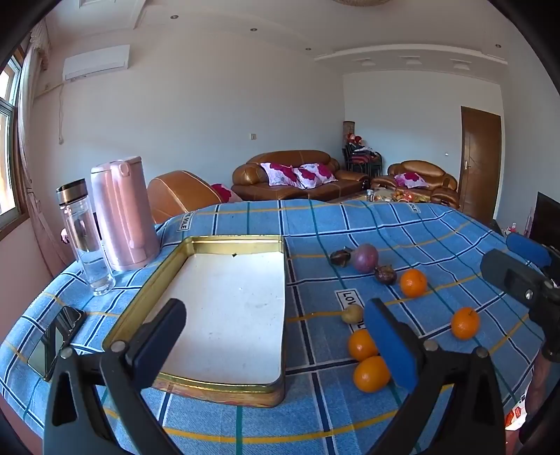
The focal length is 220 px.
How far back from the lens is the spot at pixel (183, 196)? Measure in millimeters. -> around 1252 mm
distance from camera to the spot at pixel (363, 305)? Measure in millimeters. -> around 280 mm
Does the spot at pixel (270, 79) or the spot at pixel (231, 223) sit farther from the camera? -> the spot at pixel (270, 79)
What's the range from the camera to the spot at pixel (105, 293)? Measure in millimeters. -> around 305 mm
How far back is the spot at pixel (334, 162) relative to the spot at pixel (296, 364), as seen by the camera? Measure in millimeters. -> around 3428 mm
